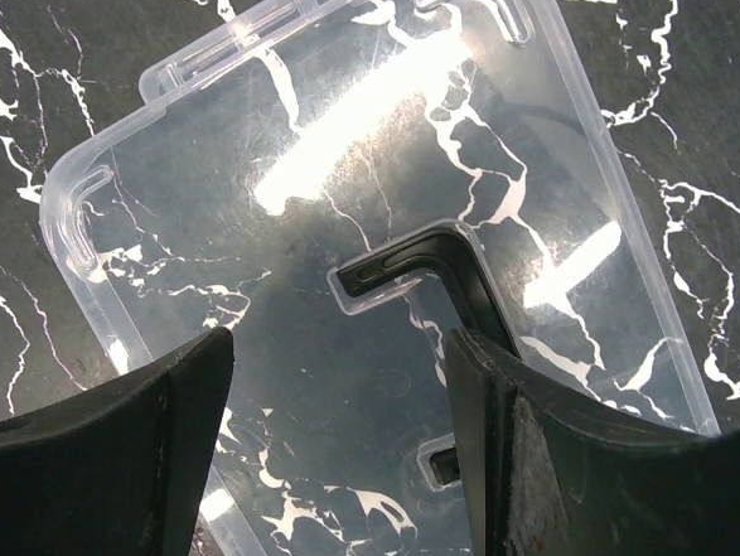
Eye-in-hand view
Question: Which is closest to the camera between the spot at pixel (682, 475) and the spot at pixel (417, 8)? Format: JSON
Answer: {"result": "spot at pixel (682, 475)"}

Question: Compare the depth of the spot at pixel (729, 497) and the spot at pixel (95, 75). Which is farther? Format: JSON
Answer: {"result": "spot at pixel (95, 75)"}

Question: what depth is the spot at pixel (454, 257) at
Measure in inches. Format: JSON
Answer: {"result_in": 6.5}

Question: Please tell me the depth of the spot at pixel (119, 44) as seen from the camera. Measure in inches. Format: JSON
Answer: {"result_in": 6.4}

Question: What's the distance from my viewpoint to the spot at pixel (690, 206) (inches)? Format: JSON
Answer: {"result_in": 6.1}

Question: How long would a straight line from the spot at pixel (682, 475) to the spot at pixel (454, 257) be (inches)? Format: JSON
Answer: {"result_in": 4.7}

